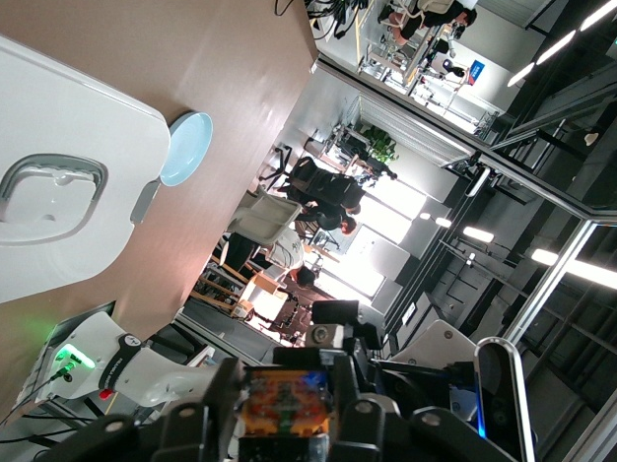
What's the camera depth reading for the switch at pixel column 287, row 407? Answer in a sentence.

The picture puts the switch at pixel column 287, row 407 at a depth of 5.7 in.

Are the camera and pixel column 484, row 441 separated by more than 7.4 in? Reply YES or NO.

NO

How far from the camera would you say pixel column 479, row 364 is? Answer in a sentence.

Pixel column 479, row 364 is at a depth of 9.9 in.

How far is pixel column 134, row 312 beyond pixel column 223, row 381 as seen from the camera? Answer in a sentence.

Depth-wise, pixel column 134, row 312 exceeds pixel column 223, row 381 by 39.0 in.

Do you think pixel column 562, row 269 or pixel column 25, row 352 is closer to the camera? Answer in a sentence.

In the comparison between pixel column 562, row 269 and pixel column 25, row 352, the closer to the camera is pixel column 25, row 352.

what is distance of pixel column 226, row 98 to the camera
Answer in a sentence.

Pixel column 226, row 98 lies at roughly 37.0 in from the camera.

